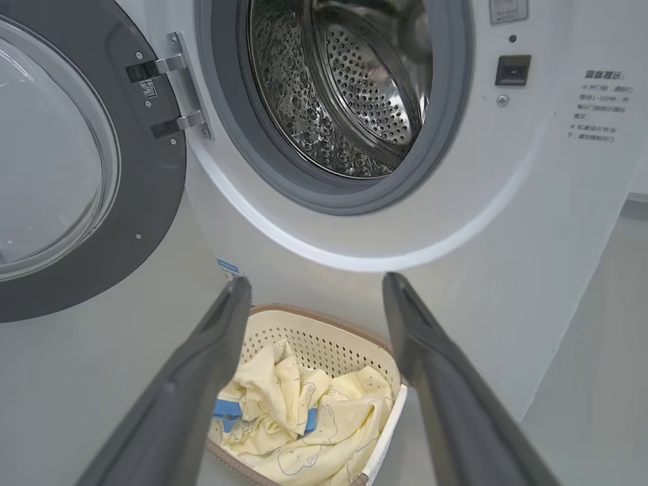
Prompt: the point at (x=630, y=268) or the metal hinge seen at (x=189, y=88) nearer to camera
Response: the metal hinge seen at (x=189, y=88)

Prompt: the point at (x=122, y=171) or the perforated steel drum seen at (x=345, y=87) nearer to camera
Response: the point at (x=122, y=171)

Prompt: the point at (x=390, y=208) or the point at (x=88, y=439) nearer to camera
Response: the point at (x=390, y=208)

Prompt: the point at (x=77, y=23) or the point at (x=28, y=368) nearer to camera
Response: the point at (x=77, y=23)

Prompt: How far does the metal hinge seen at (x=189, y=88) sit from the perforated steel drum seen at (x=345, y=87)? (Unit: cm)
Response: roughly 29.9 cm

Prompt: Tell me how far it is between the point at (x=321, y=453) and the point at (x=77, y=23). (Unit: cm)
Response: roughly 55.7 cm

